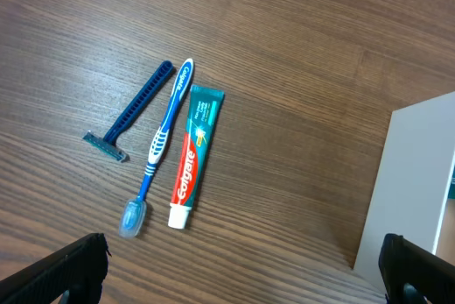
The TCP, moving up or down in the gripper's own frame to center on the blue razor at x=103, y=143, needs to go 4.4 centimetres down.
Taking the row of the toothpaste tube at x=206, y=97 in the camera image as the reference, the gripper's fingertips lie below it.
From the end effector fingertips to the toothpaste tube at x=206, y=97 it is 22.0 centimetres.
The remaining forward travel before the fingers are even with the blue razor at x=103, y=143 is 17.4 centimetres.
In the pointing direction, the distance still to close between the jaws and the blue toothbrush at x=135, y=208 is 14.3 centimetres.
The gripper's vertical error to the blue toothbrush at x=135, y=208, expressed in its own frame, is 9.8 centimetres down.
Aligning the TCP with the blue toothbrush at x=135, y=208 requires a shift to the left.
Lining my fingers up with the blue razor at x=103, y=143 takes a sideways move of 13.5 centimetres left.
